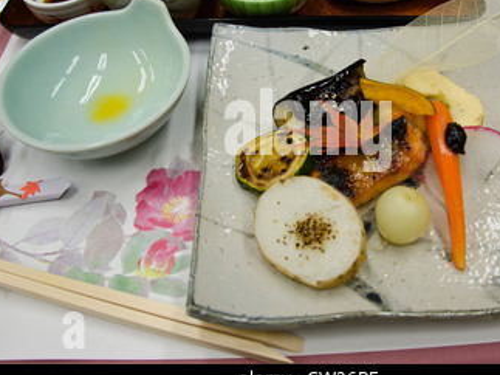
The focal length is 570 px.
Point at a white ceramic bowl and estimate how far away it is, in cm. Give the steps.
Location: (96, 82)
Endpoints: (2, 123), (186, 42)
Size in the image = sqrt((186 - 2)^2 + (123 - 42)^2) = 201 px
Actual size: about 12.6 cm
Distance = focal length * actual size / size in the image = 570 * 12.6 / 201 = 35.7 cm
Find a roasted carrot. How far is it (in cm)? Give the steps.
Location: (449, 180)
Endpoints: (435, 99), (463, 268)
Size in the image = sqrt((463 - 435)^2 + (268 - 99)^2) = 171 px
Actual size: about 9.1 cm
Distance = focal length * actual size / size in the image = 570 * 9.1 / 171 = 30.3 cm
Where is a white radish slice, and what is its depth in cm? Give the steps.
Location: (310, 231)
Endpoints: (263, 192), (355, 273)
Size in the image = sqrt((355 - 263)^2 + (273 - 192)^2) = 123 px
Actual size: about 6.1 cm
Distance = focal length * actual size / size in the image = 570 * 6.1 / 123 = 28.3 cm
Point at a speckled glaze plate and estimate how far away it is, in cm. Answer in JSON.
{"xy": [417, 276], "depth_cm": 27.7}
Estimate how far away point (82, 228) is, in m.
0.308
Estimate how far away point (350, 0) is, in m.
0.408
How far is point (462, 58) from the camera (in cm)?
34.5
